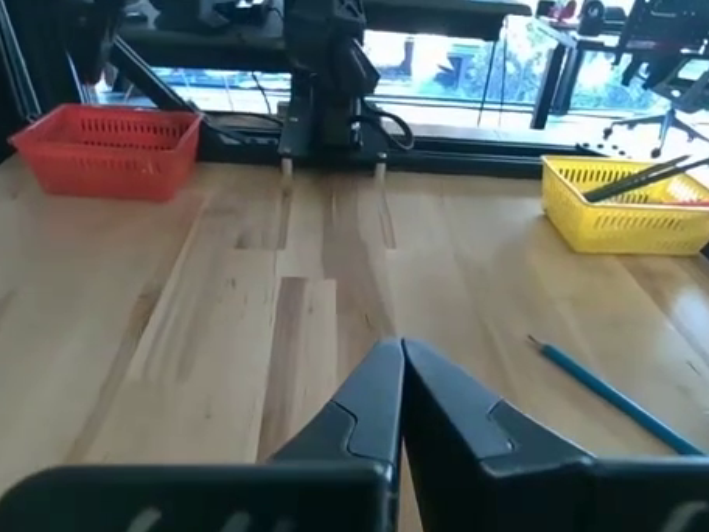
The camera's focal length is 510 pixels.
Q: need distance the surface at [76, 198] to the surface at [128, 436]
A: About 0.301 m, straight-line.
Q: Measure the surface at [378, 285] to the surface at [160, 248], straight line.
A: 0.187 m or so.
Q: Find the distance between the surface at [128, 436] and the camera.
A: Close to 0.272 m.
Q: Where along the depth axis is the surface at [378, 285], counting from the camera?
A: Looks like 0.406 m.
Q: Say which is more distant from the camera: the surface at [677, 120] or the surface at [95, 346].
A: The surface at [677, 120] sits farther back.
